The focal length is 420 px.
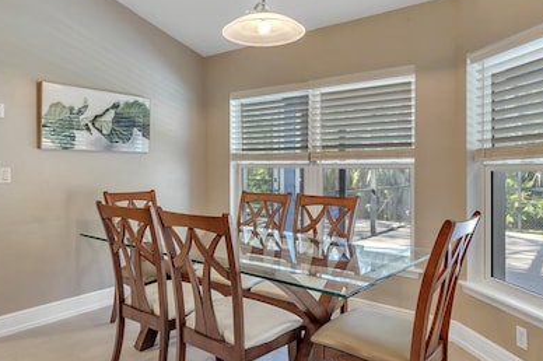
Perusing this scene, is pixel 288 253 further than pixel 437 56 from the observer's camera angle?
No

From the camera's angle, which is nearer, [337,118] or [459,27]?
[459,27]

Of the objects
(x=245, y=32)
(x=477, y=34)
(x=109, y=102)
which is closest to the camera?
(x=245, y=32)

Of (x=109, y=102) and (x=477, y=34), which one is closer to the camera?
(x=477, y=34)

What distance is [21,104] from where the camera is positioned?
293 centimetres

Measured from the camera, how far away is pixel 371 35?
341cm

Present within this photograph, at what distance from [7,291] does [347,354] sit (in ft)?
8.07

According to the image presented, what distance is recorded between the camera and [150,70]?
3880 millimetres

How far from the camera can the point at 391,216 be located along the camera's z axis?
11.4ft

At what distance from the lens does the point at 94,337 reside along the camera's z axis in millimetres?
2886

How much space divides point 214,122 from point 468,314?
2.86 m

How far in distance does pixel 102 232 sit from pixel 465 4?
9.87ft

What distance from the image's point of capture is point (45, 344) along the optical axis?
9.01 feet

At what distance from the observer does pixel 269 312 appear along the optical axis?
2.14 meters

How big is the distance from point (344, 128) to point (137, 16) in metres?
2.14

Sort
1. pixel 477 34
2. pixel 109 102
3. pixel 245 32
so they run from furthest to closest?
pixel 109 102, pixel 477 34, pixel 245 32

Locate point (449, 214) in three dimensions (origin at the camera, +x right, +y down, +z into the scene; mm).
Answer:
(1238, 237, 3109)

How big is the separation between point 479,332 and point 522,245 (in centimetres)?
64

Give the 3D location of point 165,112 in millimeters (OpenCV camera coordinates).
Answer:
(-1072, -682, 4068)

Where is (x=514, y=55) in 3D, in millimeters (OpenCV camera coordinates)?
(1421, -748, 2622)

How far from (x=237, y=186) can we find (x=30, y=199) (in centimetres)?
201

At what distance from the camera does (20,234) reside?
2.94m

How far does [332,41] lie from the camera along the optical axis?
361 centimetres
